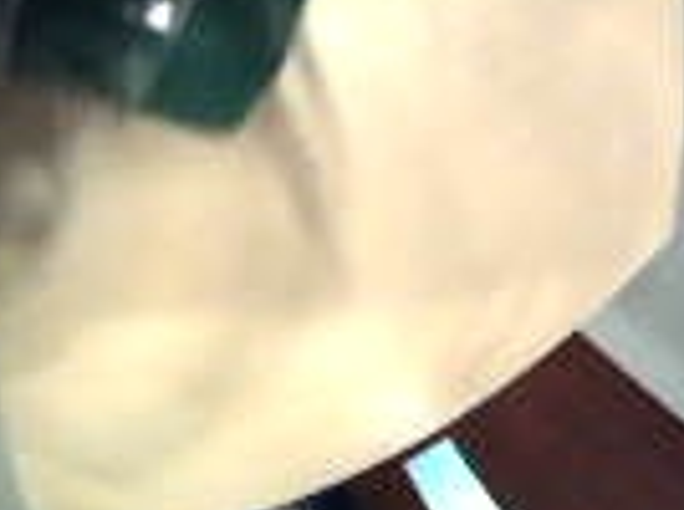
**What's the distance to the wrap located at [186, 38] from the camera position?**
Estimated at 0.036 meters.

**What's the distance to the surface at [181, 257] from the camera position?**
Estimated at 0.090 meters.

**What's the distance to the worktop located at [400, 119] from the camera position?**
Estimated at 0.084 meters.

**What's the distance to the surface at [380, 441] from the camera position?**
Estimated at 0.179 meters.

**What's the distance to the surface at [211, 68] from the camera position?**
Estimated at 0.041 meters.

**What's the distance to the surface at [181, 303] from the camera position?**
Estimated at 0.099 meters.

